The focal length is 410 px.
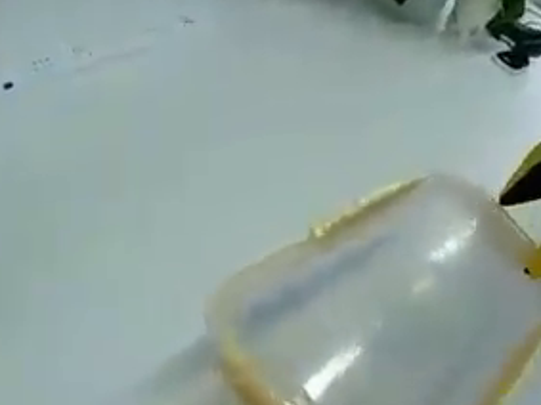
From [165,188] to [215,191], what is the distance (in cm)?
3.4

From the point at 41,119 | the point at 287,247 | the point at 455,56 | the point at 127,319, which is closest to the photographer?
the point at 127,319

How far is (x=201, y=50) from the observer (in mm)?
385

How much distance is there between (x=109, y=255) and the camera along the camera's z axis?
22.5 centimetres

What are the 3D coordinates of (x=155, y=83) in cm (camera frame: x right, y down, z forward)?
(-10.2, -10.5, 33.6)

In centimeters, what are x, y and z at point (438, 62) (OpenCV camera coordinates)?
(22.2, -19.7, 49.5)

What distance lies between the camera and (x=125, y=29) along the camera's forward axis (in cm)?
39.0

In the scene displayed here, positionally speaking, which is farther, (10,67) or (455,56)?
(455,56)

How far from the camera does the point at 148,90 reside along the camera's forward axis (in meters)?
0.327

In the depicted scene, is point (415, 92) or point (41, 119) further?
point (415, 92)

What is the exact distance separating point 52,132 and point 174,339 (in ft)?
0.620

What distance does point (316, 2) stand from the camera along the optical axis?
1.747 ft

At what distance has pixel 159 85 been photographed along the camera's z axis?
13.23 inches

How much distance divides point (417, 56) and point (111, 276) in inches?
18.01

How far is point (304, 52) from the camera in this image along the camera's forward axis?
16.57 inches

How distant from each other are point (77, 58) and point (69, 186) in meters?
0.168

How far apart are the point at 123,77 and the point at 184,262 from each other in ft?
0.648

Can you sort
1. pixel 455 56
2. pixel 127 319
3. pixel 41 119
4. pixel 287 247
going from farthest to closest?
pixel 455 56 → pixel 41 119 → pixel 287 247 → pixel 127 319

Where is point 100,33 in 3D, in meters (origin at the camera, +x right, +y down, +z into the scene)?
(-0.186, -0.181, 0.380)

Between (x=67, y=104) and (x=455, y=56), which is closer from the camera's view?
(x=67, y=104)

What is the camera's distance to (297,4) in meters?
0.511

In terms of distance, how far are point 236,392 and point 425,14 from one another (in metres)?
0.647

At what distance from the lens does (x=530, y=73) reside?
599mm
